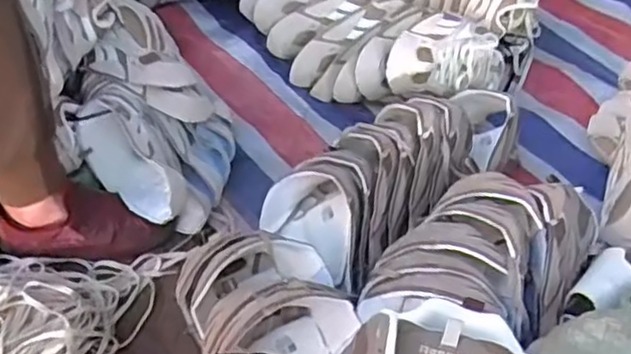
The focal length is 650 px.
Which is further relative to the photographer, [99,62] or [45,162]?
[99,62]

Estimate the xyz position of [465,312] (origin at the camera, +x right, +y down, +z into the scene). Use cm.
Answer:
(10.9, 9.9, 47.3)

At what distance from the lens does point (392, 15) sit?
1.036 metres

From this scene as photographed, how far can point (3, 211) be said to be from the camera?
863 mm

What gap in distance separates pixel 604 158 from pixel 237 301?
0.648m

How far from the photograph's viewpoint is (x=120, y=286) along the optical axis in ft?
2.936

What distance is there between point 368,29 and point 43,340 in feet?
2.117

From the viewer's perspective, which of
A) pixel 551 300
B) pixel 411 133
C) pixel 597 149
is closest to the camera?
pixel 551 300

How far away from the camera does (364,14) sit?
3.405 ft

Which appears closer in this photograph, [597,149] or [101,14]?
[101,14]

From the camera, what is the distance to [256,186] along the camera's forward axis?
3.343 ft

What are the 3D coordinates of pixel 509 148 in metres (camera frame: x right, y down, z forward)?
(0.283, -0.042, 0.949)

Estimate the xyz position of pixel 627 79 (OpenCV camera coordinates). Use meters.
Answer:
(0.519, -0.162, 1.081)

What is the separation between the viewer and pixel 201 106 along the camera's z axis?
3.099 feet

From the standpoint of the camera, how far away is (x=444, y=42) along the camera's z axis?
3.264ft

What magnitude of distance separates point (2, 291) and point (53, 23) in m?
0.352

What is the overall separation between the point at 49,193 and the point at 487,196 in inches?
22.18

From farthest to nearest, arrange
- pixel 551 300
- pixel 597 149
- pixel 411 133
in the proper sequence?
pixel 597 149 > pixel 411 133 > pixel 551 300

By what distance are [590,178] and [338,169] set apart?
459mm

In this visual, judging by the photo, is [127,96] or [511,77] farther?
[511,77]

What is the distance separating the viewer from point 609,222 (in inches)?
35.89

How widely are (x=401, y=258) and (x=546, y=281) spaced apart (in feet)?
0.570

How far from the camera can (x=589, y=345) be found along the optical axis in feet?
2.190
